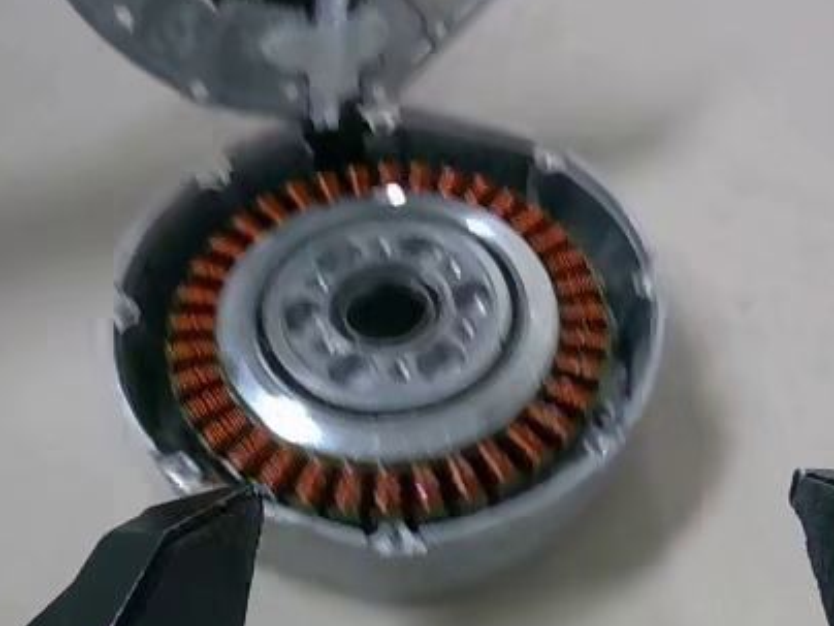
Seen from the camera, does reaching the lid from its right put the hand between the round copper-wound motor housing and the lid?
yes
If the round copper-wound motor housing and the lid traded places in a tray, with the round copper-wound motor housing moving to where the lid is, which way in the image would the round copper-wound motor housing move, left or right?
left
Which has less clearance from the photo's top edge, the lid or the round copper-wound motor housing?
the lid
